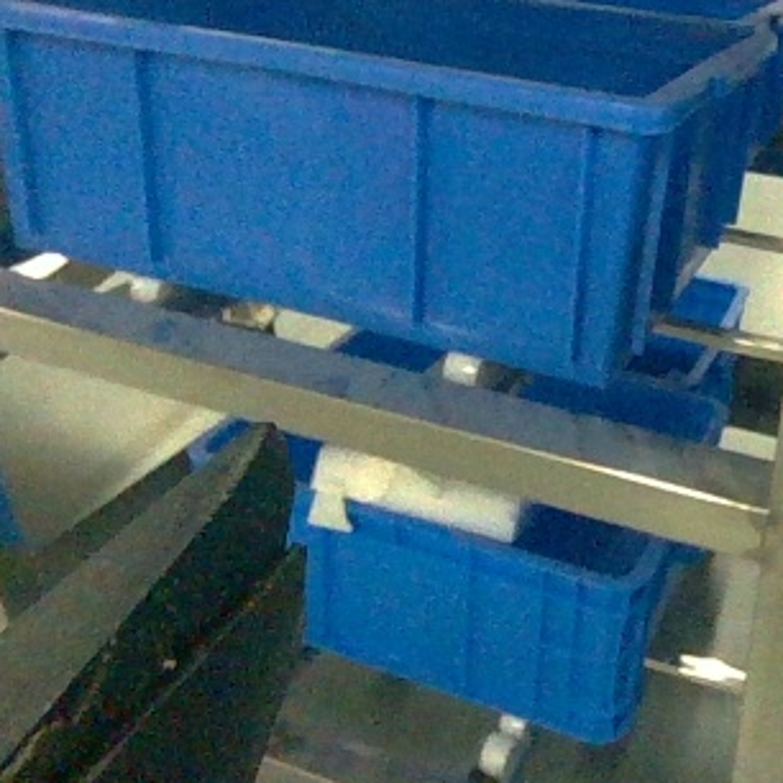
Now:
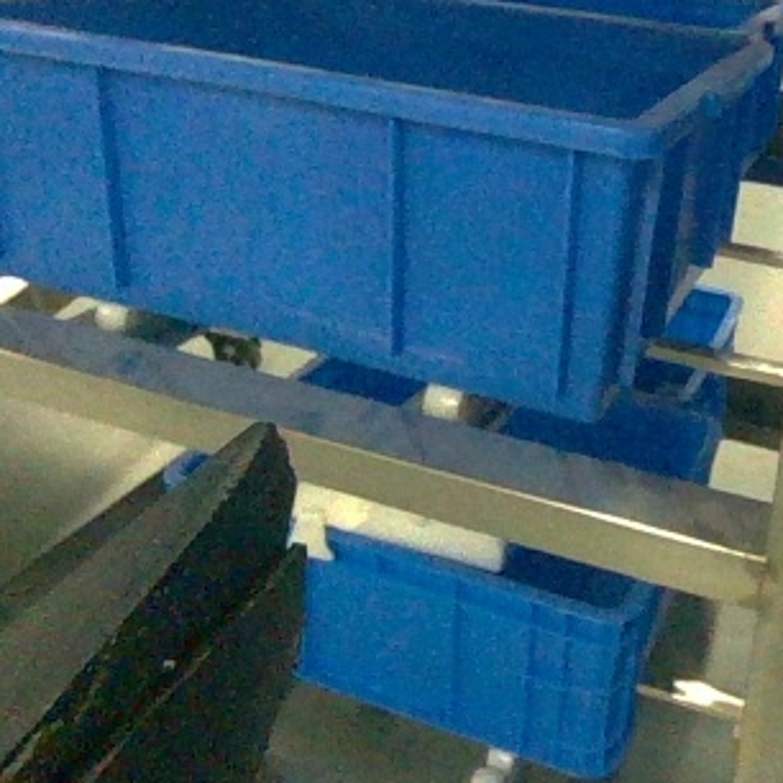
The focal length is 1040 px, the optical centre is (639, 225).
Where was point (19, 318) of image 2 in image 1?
[58, 292]
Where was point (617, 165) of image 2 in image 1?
[629, 139]
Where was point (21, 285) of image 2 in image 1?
[60, 261]
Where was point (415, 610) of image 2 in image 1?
[432, 579]
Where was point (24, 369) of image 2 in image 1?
[64, 338]
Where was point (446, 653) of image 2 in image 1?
[461, 622]
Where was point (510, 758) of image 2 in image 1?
[522, 724]
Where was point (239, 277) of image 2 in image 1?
[268, 251]
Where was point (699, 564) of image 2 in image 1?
[705, 517]
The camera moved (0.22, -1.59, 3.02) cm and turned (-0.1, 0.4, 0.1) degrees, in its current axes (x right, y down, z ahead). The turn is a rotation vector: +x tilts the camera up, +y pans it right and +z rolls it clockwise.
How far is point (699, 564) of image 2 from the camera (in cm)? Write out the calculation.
Match in image 1: (705, 517)
Lens distortion: small
Without the rotation = (705, 517) rotated by (0.1, -0.4, -0.1) degrees = (698, 515)
Parallax in y = 515 - 564 = -49 px
Pixels from centre = 515 - 225 = 290 px
Depth = (focal length * move down - pixels from centre * move ahead) / parallax = (1040 * (-1.59) - 290 * 3.02) / (-49) = (-1653.6 - 875.8) / (-49) = -2529.4 / (-49) = 51.6 cm
